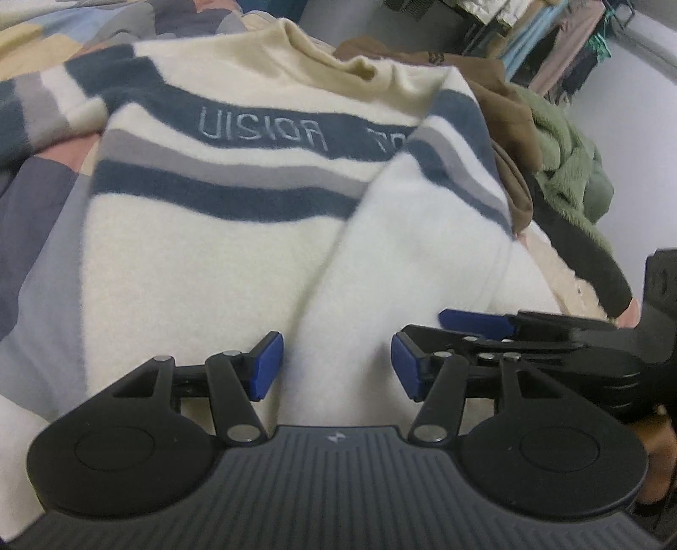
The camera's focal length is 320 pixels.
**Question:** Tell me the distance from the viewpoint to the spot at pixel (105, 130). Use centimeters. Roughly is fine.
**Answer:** 17 centimeters

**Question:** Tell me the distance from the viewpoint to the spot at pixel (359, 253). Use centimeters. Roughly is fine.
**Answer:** 23 centimeters

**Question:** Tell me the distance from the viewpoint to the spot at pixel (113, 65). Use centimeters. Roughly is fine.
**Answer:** 21 centimeters

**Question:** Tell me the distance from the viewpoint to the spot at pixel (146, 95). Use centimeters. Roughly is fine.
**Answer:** 21 centimeters

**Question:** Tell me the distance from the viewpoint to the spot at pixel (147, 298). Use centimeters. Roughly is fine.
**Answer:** 14 centimeters

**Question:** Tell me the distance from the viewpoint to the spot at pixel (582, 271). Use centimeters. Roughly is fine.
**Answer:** 58 centimeters

